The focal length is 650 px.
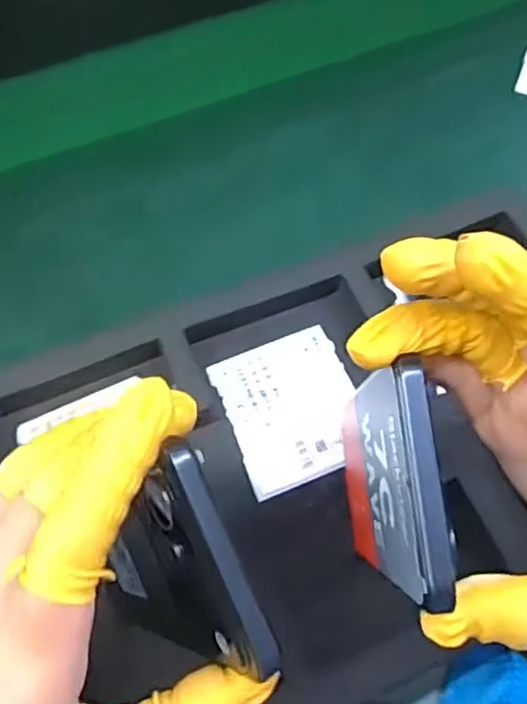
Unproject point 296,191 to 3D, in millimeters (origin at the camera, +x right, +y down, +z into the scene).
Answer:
(23, -116, 452)

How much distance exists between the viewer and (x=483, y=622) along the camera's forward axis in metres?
0.204

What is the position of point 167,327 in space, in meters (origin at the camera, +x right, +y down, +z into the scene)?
(-0.056, -0.017, 0.379)

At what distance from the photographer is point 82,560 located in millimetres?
171

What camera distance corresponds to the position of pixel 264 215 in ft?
1.491

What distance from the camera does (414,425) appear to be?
0.662ft

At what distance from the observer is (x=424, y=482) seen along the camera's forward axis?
199 millimetres

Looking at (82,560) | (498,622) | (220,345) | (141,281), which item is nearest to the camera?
(82,560)

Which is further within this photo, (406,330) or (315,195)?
(315,195)

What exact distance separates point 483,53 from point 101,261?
0.346 metres

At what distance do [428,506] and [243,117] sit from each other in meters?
0.344

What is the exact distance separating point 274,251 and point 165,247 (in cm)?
7.7

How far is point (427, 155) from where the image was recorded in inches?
17.36

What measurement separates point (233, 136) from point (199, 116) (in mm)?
30

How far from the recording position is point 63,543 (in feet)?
0.552

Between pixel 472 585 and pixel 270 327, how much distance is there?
211 mm

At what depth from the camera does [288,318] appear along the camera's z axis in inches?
15.53

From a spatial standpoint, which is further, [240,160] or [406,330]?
[240,160]

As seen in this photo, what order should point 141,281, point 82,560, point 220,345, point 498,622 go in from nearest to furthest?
point 82,560 < point 498,622 < point 220,345 < point 141,281

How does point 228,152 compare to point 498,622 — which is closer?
point 498,622

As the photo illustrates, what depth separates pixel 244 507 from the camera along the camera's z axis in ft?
1.175

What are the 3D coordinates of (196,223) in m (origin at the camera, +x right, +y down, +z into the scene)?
(-0.048, -0.094, 0.456)

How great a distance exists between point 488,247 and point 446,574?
0.303 feet
